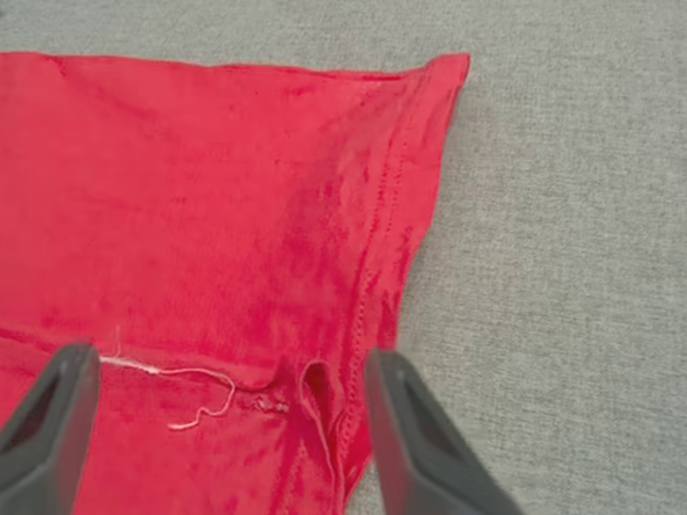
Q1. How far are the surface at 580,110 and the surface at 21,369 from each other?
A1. 23.1 cm

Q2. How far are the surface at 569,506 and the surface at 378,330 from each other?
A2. 6.9 cm

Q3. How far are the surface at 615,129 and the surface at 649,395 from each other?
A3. 10.9 cm

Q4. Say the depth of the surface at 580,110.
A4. 28.2 cm

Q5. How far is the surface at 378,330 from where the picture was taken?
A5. 20.1 cm

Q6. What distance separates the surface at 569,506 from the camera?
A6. 19.1 cm

